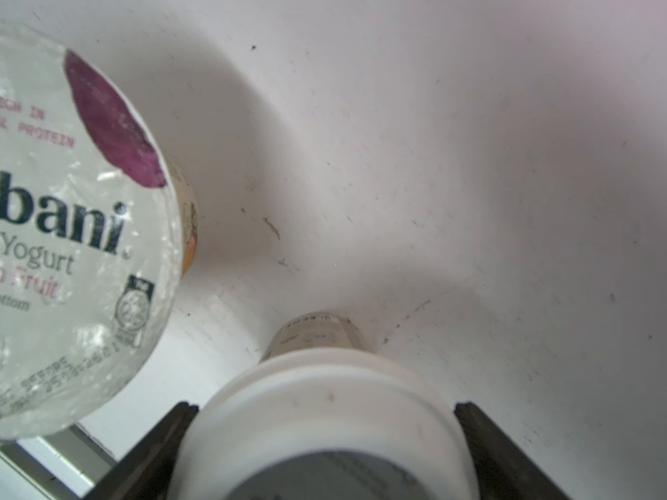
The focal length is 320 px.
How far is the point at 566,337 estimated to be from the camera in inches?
5.92

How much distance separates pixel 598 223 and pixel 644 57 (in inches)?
2.55

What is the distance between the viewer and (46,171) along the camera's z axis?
74 mm

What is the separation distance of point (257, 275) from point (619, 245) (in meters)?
0.155

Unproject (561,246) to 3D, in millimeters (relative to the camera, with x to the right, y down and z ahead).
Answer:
(97, -1, 144)

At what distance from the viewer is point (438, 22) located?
0.126 metres

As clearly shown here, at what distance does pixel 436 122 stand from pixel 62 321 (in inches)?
5.41

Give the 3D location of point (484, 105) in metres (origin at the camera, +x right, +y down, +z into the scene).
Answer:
(0.060, -0.055, 0.132)

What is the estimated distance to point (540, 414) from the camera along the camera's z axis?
155 mm

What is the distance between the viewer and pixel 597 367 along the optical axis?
0.154m

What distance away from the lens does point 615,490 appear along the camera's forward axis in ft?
0.538

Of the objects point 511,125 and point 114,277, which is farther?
point 511,125

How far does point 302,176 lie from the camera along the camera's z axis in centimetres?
12.9

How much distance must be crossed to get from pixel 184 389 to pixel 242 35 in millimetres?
137

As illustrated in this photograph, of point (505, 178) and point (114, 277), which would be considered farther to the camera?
point (505, 178)

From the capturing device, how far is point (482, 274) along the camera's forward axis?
14.2cm

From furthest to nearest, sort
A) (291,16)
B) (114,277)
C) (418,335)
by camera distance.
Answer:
(418,335), (291,16), (114,277)

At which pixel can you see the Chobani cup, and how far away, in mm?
(4, 229), 75 mm

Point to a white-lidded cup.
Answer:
(320, 448)
